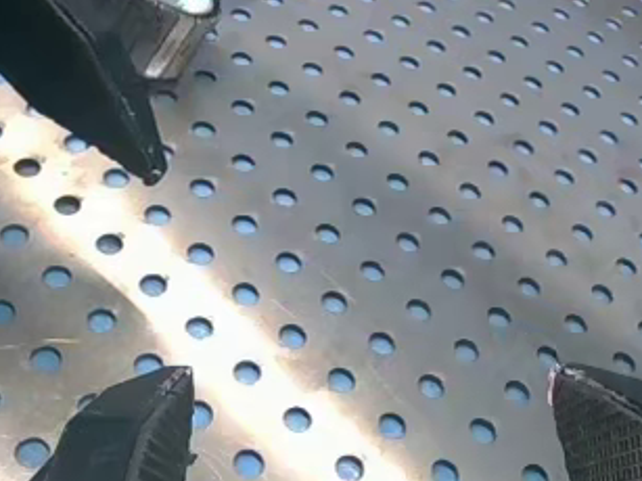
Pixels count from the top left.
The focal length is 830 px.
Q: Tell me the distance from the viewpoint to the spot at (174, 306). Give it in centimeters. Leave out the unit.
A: 20.1
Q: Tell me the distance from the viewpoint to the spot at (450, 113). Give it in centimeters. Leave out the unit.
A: 27.9
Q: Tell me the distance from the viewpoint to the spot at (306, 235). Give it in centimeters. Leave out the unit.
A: 22.7
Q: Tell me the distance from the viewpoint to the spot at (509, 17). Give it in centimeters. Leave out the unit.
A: 32.8
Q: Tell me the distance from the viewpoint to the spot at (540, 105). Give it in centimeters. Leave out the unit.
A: 29.7
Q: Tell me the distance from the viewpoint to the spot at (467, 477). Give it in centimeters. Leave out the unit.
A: 19.3
